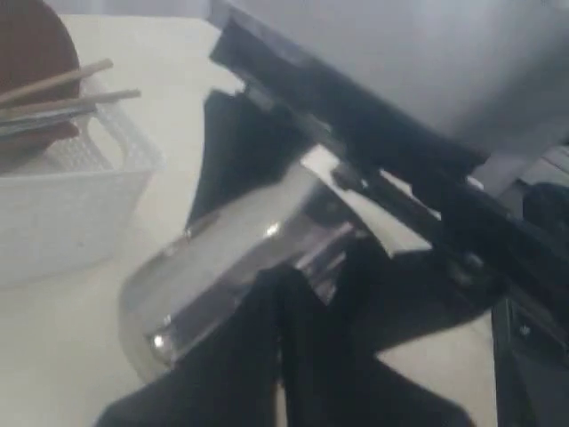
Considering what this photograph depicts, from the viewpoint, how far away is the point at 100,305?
0.297 m

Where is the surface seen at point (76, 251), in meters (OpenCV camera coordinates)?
(-0.139, 0.039, 0.297)

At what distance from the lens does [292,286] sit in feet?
0.339

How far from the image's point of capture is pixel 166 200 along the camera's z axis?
1.369ft

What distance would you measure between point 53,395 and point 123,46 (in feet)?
1.864

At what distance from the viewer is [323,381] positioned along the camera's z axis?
0.065 m

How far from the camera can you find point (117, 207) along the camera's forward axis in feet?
0.947

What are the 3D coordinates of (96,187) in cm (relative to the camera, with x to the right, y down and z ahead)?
(-11.1, -0.4, 26.3)

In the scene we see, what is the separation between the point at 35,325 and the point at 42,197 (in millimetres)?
84

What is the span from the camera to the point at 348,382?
6.4 cm

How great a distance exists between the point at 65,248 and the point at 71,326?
4.9 centimetres

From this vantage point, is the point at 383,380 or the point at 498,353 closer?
the point at 383,380

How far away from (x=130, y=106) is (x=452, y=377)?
0.450 m

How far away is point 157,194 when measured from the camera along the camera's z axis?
0.419m

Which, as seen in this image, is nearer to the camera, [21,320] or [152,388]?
[152,388]

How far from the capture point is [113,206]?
0.285m

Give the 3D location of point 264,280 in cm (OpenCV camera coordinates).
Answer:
(-0.5, 2.1, 10.8)

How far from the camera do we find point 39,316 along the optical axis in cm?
27.4

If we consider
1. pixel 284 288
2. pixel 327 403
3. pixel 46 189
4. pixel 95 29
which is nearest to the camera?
pixel 327 403

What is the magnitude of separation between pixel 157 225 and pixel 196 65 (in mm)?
445

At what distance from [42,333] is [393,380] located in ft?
0.862

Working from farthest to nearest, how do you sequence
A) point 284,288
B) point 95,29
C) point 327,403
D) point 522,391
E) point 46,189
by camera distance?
point 95,29 → point 522,391 → point 46,189 → point 284,288 → point 327,403

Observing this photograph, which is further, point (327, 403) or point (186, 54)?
point (186, 54)
